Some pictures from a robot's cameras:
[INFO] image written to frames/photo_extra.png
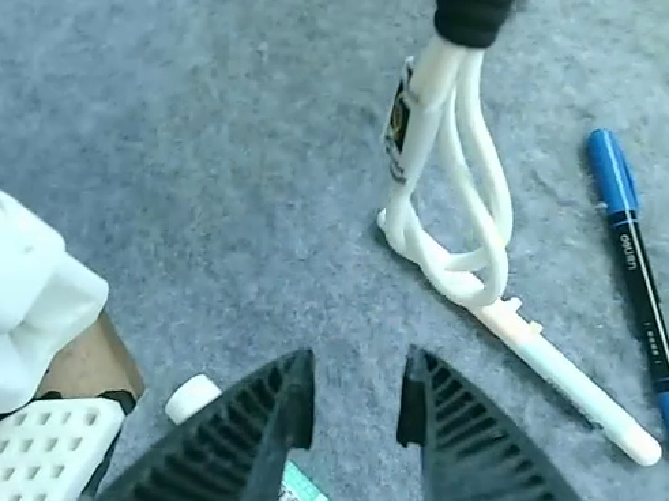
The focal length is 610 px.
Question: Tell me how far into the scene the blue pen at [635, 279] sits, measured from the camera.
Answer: Around 0.244 meters.

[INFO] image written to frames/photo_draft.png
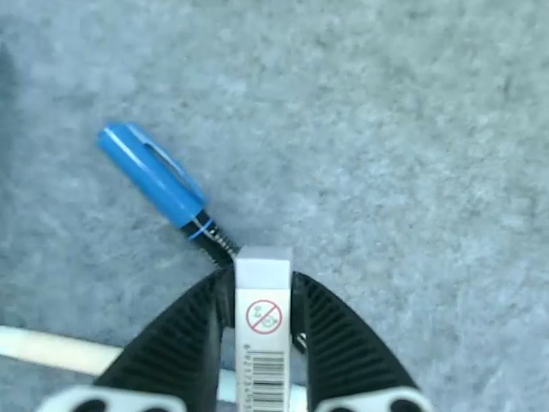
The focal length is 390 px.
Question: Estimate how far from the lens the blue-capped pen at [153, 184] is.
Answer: Around 0.130 meters.

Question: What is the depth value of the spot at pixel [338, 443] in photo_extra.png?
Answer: Around 0.236 meters.

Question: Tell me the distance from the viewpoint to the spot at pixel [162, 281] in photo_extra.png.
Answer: Around 0.261 meters.

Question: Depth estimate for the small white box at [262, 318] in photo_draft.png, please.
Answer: Around 0.115 meters.

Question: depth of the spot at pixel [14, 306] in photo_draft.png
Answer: Around 0.162 meters.

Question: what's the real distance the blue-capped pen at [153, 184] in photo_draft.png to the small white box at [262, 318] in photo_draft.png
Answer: Around 0.057 meters.

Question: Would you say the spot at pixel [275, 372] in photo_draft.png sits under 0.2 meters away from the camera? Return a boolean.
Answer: True

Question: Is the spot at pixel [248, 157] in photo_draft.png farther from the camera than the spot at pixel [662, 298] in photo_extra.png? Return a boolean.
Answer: False

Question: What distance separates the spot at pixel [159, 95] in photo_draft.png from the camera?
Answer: Around 0.131 meters.

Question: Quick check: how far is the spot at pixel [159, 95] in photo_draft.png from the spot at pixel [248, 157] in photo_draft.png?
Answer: Around 0.036 meters.

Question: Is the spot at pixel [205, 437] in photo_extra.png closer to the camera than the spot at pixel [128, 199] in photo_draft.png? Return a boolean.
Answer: True

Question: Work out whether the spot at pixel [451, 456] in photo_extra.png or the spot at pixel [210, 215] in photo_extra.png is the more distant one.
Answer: The spot at pixel [210, 215] in photo_extra.png.

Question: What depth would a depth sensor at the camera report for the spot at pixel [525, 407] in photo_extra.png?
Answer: Around 0.236 meters.

